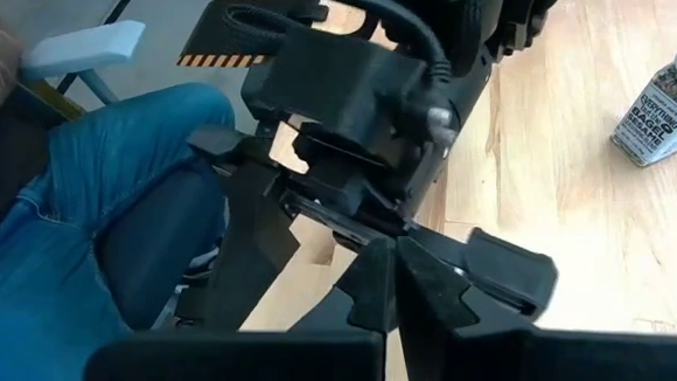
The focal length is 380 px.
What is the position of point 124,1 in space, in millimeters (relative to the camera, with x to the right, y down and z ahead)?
(-1256, -1107, 2226)

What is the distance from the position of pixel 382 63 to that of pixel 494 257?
8.2 centimetres

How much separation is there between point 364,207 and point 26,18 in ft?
10.062

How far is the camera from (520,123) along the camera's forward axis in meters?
0.363

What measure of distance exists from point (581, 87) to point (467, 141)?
132 millimetres

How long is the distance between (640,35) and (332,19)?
0.349 m

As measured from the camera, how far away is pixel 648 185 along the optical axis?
31.0 cm

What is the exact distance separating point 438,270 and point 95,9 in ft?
9.169

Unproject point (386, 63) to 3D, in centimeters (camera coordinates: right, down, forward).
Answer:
(1.6, -4.3, 12.6)

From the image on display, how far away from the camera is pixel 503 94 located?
0.381 meters

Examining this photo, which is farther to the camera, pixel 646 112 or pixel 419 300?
pixel 646 112

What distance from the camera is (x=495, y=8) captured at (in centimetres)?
15.7

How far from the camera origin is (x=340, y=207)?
0.550 ft

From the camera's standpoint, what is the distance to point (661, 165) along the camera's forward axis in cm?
31.5

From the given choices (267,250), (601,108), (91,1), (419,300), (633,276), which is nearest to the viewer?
(419,300)

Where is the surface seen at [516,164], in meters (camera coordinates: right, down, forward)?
(0.165, -0.024, 0.343)

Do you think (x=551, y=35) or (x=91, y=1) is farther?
(x=91, y=1)

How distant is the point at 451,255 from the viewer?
0.144 metres

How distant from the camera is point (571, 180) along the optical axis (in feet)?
1.068

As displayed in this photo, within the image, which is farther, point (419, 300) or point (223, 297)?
point (223, 297)

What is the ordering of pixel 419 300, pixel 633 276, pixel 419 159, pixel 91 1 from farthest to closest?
pixel 91 1 > pixel 633 276 > pixel 419 159 > pixel 419 300

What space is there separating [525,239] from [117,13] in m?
2.590

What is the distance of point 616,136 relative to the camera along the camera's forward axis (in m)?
0.326
